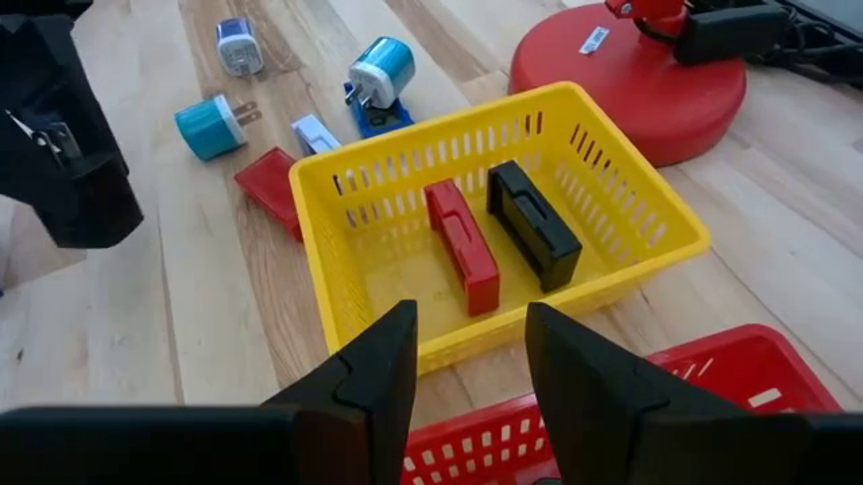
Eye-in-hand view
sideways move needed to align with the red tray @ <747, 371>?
right: 10.4 centimeters
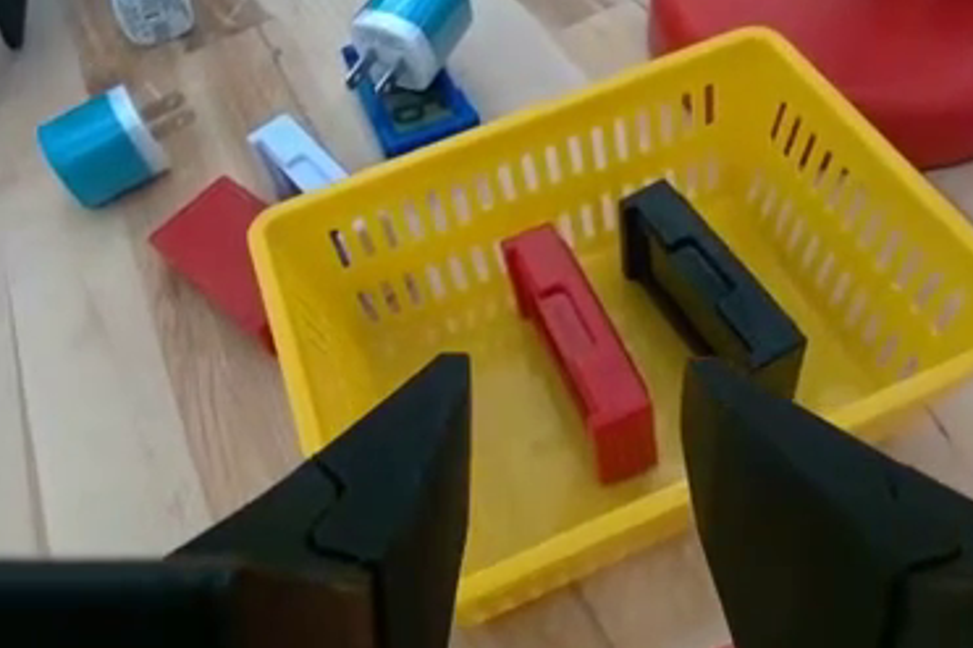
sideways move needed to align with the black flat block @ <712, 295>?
right: 4.2 centimeters
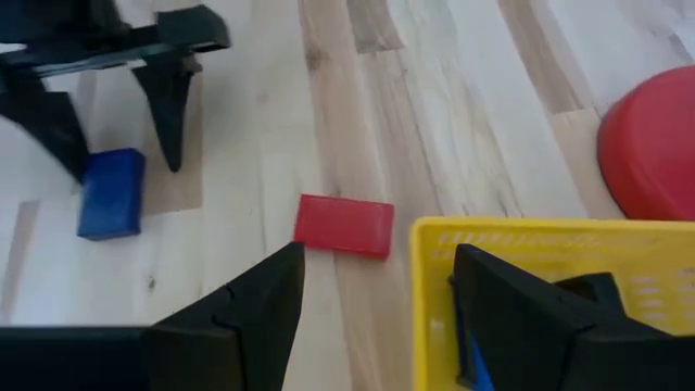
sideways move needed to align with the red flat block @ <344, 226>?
left: 1.3 centimeters
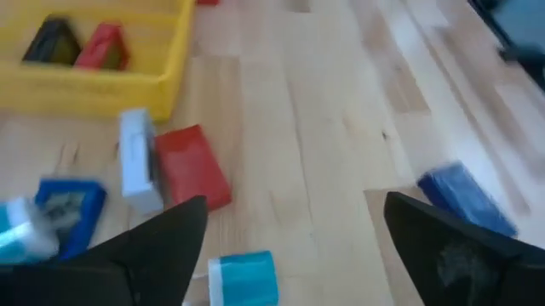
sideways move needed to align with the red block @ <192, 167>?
left: 6.5 centimeters
